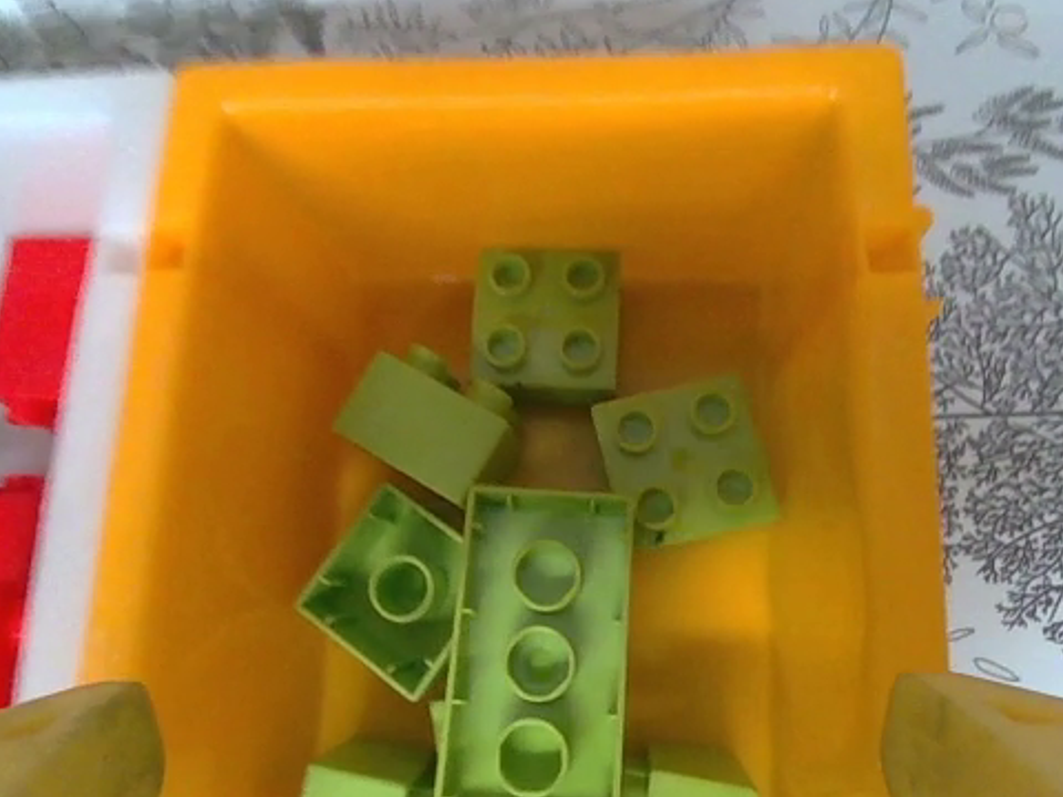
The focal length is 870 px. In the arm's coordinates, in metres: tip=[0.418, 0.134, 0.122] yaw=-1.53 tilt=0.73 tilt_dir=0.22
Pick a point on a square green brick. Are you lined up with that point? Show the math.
Square green brick: pixel (379, 594)
Where the gripper would land if lowered straight down: (574, 686)
Offset right in the picture ≈ -0.038 m
Offset up in the picture ≈ 0.018 m
Picture right, in the arm's axes = (cos(yaw), sin(yaw)) = (cos(-1.53), sin(-1.53)) = (0.041, -0.999)
Picture up, in the arm's axes = (-sin(yaw), cos(yaw)) = (0.999, 0.041)
Move = offset right × picture right + offset up × picture up = -0.038 × (0.041, -0.999) + 0.018 × (0.999, 0.041) = (0.016, 0.039) m
Target = tip + move = (0.418, 0.134) + (0.016, 0.039) = (0.434, 0.173) m
Distance to move = √(0.016² + 0.039²) = 0.042 m
Lined up (within 0.02 m)? 0.042 ≥ 0.02, so no
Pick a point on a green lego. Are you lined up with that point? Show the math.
Green lego: pixel (685, 454)
Where the gripper would land if lowered straight down: (574, 686)
Offset right in the picture ≈ 0.023 m
Offset up in the picture ≈ 0.043 m
Picture right, in the arm's axes = (cos(yaw), sin(yaw)) = (cos(-1.53), sin(-1.53)) = (0.041, -0.999)
Picture up, in the arm's axes = (-sin(yaw), cos(yaw)) = (0.999, 0.041)
Move = offset right × picture right + offset up × picture up = 0.023 × (0.041, -0.999) + 0.043 × (0.999, 0.041) = (0.044, -0.021) m
Target = tip + move = (0.418, 0.134) + (0.044, -0.021) = (0.462, 0.113) m
Distance to move = √(0.044² + (-0.021)²) = 0.049 m
Lined up (within 0.02 m)? 0.049 ≥ 0.02, so no
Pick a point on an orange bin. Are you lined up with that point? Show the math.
Orange bin: pixel (335, 195)
Where the gripper would land if lowered straight down: (574, 686)
Offset right in the picture ≈ -0.043 m
Offset up in the picture ≈ 0.094 m
Picture right, in the arm's axes = (cos(yaw), sin(yaw)) = (cos(-1.53), sin(-1.53)) = (0.041, -0.999)
Picture up, in the arm's axes = (-sin(yaw), cos(yaw)) = (0.999, 0.041)
Move = offset right × picture right + offset up × picture up = -0.043 × (0.041, -0.999) + 0.094 × (0.999, 0.041) = (0.092, 0.047) m
Target = tip + move = (0.418, 0.134) + (0.092, 0.047) = (0.510, 0.181) m
Distance to move = √(0.092² + 0.047²) = 0.103 m
Lined up (within 0.02 m)? 0.103 ≥ 0.02, so no
